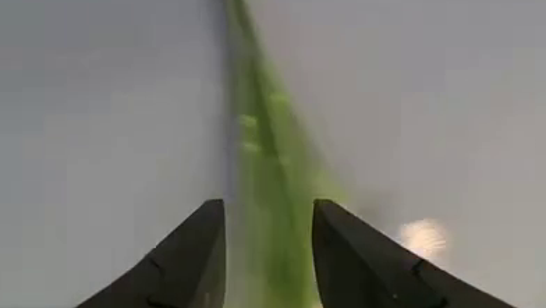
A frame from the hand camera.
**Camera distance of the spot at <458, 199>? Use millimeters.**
That's 283 millimeters.

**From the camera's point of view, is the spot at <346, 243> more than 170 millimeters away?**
No.

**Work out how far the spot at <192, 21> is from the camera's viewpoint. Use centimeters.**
I'd say 16.6 centimeters.

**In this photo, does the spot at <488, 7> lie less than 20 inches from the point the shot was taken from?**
Yes.

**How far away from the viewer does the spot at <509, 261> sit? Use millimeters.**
Estimated at 339 millimeters.

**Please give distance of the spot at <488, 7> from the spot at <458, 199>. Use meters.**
Around 0.113 meters, point to point.

